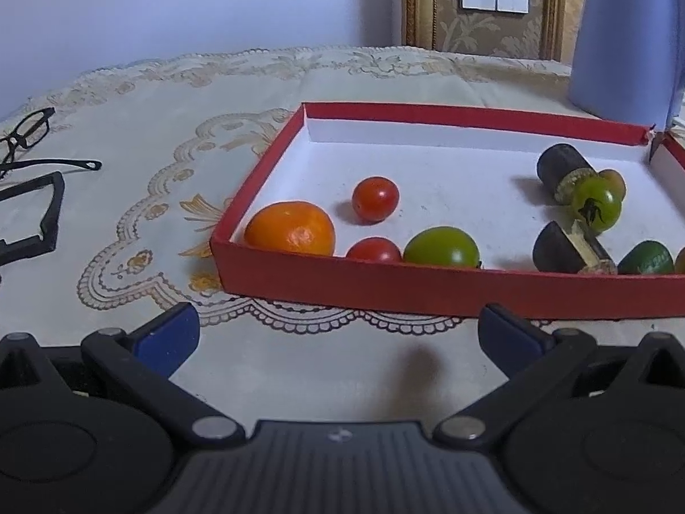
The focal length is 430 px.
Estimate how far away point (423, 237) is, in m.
0.193
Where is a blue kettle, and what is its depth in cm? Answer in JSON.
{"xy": [634, 72], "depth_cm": 37.2}
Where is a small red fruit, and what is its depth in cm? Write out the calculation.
Pixel: (384, 247)
Endpoints: (351, 247), (399, 251)
Size in pixels = sqrt((399 - 351)^2 + (251 - 247)^2) = 48 px
True size: about 2.3 cm
Distance = focal length * true size / size in pixels = 430 * 2.3 / 48 = 20.6 cm
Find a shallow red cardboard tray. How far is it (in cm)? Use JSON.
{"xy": [273, 275], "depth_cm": 19.3}
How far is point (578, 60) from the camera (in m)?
0.439
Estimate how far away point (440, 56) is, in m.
0.638
